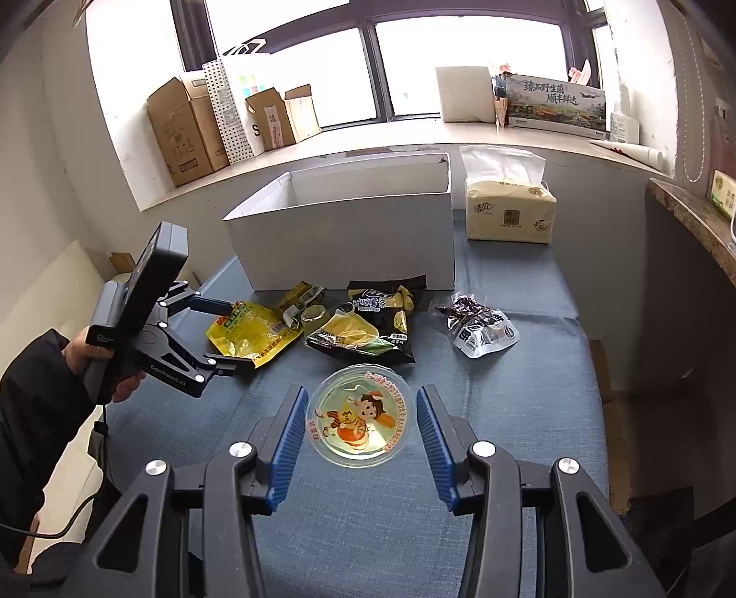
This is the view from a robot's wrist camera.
Depth reading at the spot at pixel column 388, row 480? No need to be exact.
=> Relative to the camera, the spot at pixel column 388, row 480 sits at a depth of 19 cm.
At what distance from the camera does the spot at pixel column 368, row 451 appear? No need to be exact.
=> In this image, the depth of the spot at pixel column 368, row 451 is roughly 12 cm.
Give me the range from the camera to the spot at pixel column 225, row 120. No need to be exact.
=> The photo places the spot at pixel column 225, row 120 at a depth of 76 cm.
What's the range from the camera to the spot at pixel column 521, row 330? No need to be exact.
=> In this image, the depth of the spot at pixel column 521, row 330 is roughly 27 cm.
what depth is the spot at pixel column 549, row 431 at
No need to be exact.
=> The spot at pixel column 549, row 431 lies at roughly 19 cm from the camera.
Straight-line distance, the spot at pixel column 585, row 303 to the spot at pixel column 225, row 120? No need to be exact.
=> The spot at pixel column 585, row 303 and the spot at pixel column 225, row 120 are 115 cm apart.
Which is the more faraway one, the spot at pixel column 585, row 303 or the spot at pixel column 118, row 421?
=> Of the spot at pixel column 585, row 303 and the spot at pixel column 118, row 421, the more remote from the camera is the spot at pixel column 585, row 303.
How much distance lies between the spot at pixel column 549, row 431 and the spot at pixel column 368, row 451, point to point? No need to be exact.
=> Measured point to point, the spot at pixel column 549, row 431 and the spot at pixel column 368, row 451 are 17 cm apart.
